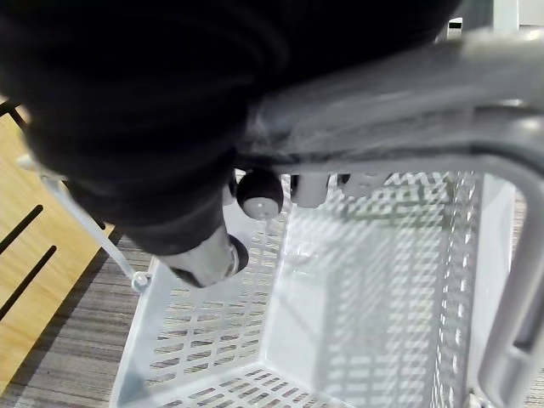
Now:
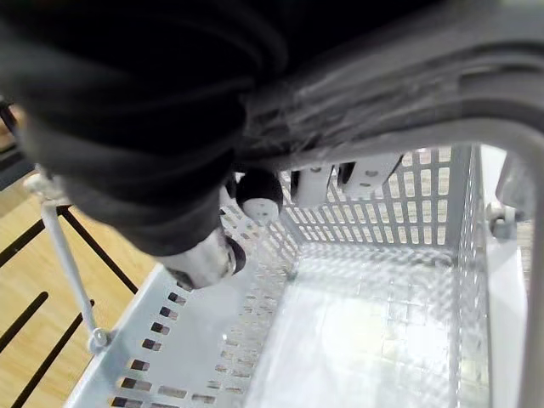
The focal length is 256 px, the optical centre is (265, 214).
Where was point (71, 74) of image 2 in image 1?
on the gripper
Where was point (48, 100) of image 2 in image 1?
on the gripper
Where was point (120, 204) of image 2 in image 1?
on the gripper
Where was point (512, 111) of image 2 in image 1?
on the gripper
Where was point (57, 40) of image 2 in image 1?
on the gripper
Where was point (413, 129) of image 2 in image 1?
on the gripper
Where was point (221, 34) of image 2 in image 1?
on the gripper
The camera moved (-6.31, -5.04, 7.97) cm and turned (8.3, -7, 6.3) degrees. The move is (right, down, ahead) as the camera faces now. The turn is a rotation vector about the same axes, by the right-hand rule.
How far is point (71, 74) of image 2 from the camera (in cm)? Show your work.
Same point in image 1: it moves with the camera, so can't triangulate
Depth ≈ 4.3 cm
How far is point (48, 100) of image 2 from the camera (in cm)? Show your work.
Same point in image 1: it moves with the camera, so can't triangulate
Depth ≈ 4.7 cm
